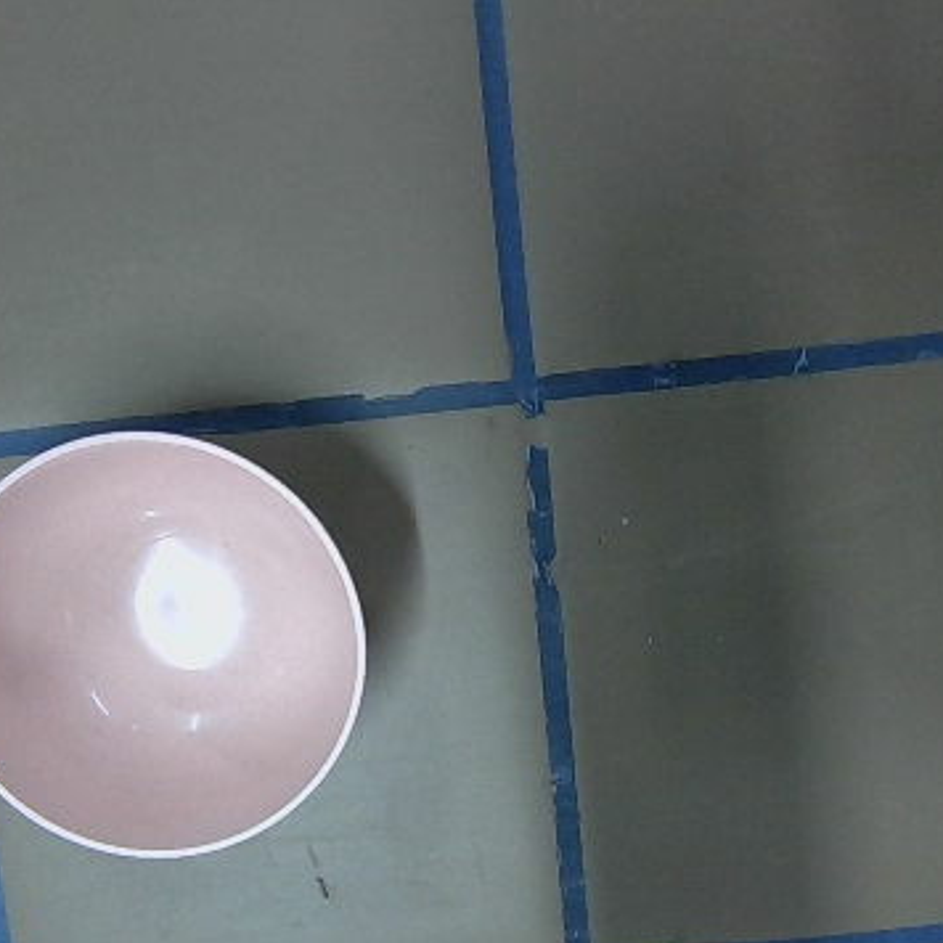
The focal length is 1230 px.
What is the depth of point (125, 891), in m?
0.506
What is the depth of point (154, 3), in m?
0.449
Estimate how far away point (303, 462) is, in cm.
47.6
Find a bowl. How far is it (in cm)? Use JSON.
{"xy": [149, 623], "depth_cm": 48.1}
